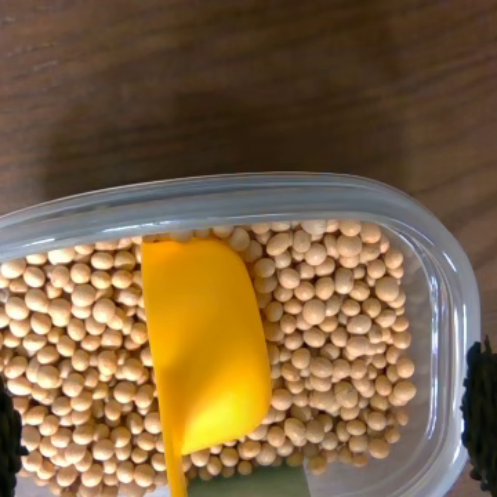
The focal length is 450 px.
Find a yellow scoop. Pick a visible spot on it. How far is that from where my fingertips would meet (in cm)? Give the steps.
Where the fingertips would meet: at (224, 410), depth ≈ 9.5 cm
Yellow scoop: at (203, 315), depth ≈ 12.6 cm
Ahead = object depth − fingertip depth = 12.6 − 9.5 = 3.1 cm
Right of the fingertips ≈ -0.6 cm
Down from the fingertips ≈ -1.5 cm
Distance = √(ahead² + right² + down²) = √(3.1² + (-0.6)² + (-1.5)²) = 3.5 cm
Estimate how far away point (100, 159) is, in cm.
17.8
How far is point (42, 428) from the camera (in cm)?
14.6
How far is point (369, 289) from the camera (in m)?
0.142
